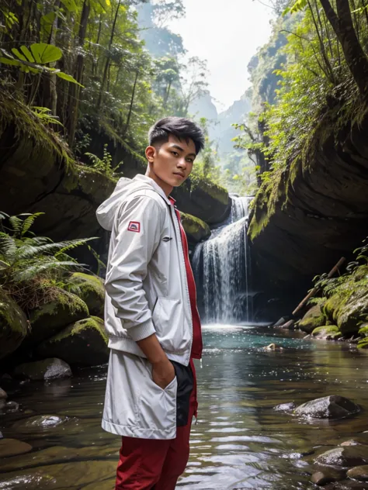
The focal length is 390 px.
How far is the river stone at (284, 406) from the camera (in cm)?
410.2
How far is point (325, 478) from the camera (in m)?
2.410
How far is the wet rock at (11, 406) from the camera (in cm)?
416.8
